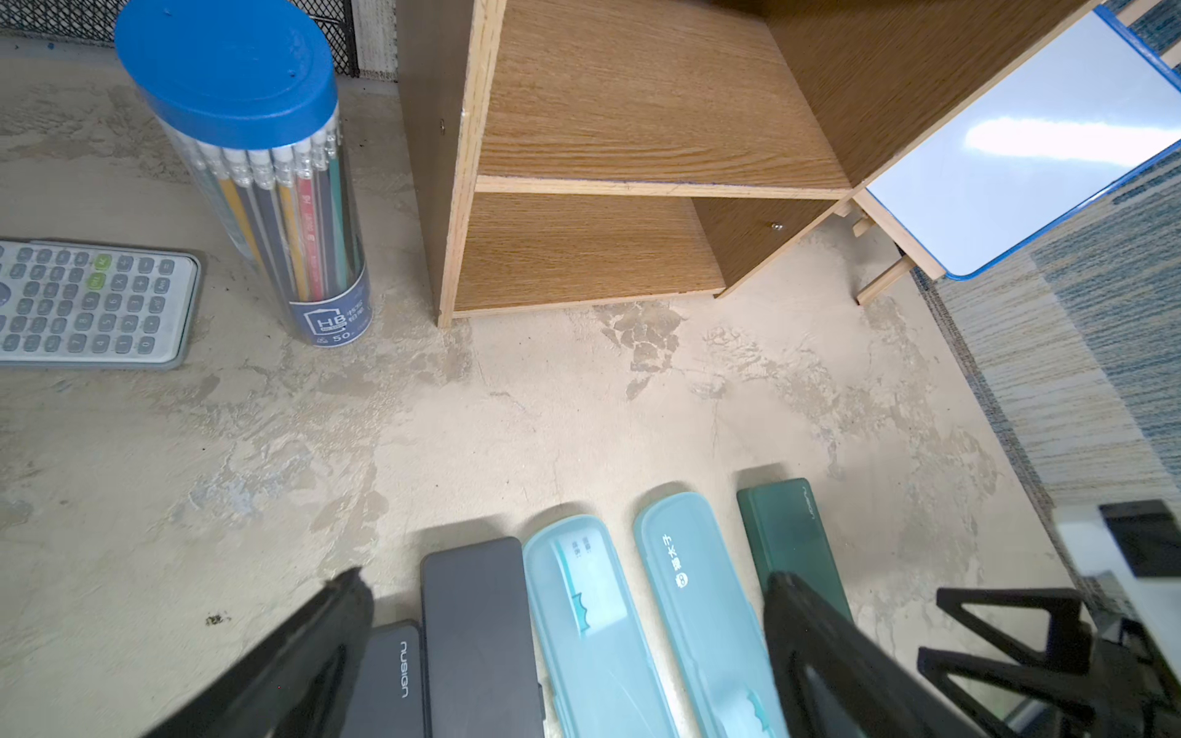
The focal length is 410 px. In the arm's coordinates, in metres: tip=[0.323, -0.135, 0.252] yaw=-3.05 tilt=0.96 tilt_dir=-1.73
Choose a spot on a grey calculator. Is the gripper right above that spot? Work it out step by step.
Grey calculator: pixel (96, 305)
Going straight down, the gripper lands at: (467, 577)
Error right in the image: about -0.254 m
Error up in the image: about 0.152 m
Image right, in the arm's axes = (cos(yaw), sin(yaw)) = (cos(-3.05), sin(-3.05)) = (-0.996, -0.091)
Image up, in the arm's axes = (-sin(yaw), cos(yaw)) = (0.091, -0.996)
Move = error right * image right + error up * image up = -0.254 * (-0.996, -0.091) + 0.152 * (0.091, -0.996) = (0.267, -0.128) m
New position = tip + move = (0.323, -0.135) + (0.267, -0.128) = (0.590, -0.263) m
Length of the move = sqrt(0.267^2 + (-0.128)^2) = 0.296 m
Lined up (within 0.02 m)? 0.296 >= 0.02, so no
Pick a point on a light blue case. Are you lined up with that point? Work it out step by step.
Light blue case: pixel (715, 634)
Going straight down, the gripper lands at: (467, 577)
Error right in the image: about 0.197 m
Error up in the image: about -0.040 m
Image right, in the arm's axes = (cos(yaw), sin(yaw)) = (cos(-3.05), sin(-3.05)) = (-0.996, -0.091)
Image up, in the arm's axes = (-sin(yaw), cos(yaw)) = (0.091, -0.996)
Move = error right * image right + error up * image up = 0.197 * (-0.996, -0.091) + (-0.040) * (0.091, -0.996) = (-0.200, 0.022) m
New position = tip + move = (0.323, -0.135) + (-0.200, 0.022) = (0.123, -0.113) m
Length of the move = sqrt((-0.200)^2 + 0.022^2) = 0.201 m
Lined up (within 0.02 m)? 0.201 >= 0.02, so no
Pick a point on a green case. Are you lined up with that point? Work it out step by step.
Green case: pixel (781, 513)
Going straight down, the gripper lands at: (467, 577)
Error right in the image: about 0.275 m
Error up in the image: about 0.046 m
Image right, in the arm's axes = (cos(yaw), sin(yaw)) = (cos(-3.05), sin(-3.05)) = (-0.996, -0.091)
Image up, in the arm's axes = (-sin(yaw), cos(yaw)) = (0.091, -0.996)
Move = error right * image right + error up * image up = 0.275 * (-0.996, -0.091) + 0.046 * (0.091, -0.996) = (-0.270, -0.071) m
New position = tip + move = (0.323, -0.135) + (-0.270, -0.071) = (0.053, -0.206) m
Length of the move = sqrt((-0.270)^2 + (-0.071)^2) = 0.279 m
Lined up (within 0.02 m)? 0.279 >= 0.02, so no
